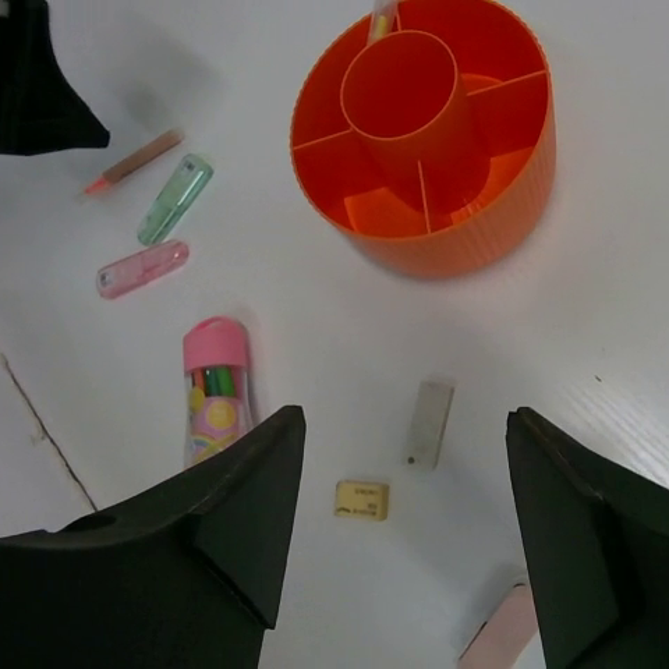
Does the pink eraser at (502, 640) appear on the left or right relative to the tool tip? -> Right
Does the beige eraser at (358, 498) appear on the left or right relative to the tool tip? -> Left
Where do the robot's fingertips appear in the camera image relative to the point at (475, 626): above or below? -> Above
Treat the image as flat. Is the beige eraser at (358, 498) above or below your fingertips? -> Below
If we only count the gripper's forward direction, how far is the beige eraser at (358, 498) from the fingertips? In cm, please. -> 7.3 cm
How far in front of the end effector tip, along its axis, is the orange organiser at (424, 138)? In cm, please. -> 17.1 cm
